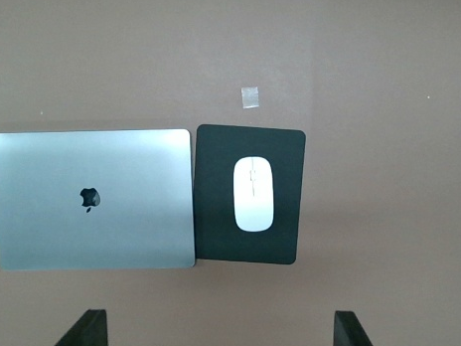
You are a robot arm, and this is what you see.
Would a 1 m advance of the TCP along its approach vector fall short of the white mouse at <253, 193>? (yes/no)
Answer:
No
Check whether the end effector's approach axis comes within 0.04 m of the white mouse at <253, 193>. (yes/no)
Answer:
Yes
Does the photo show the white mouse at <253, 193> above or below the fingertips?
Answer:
Above
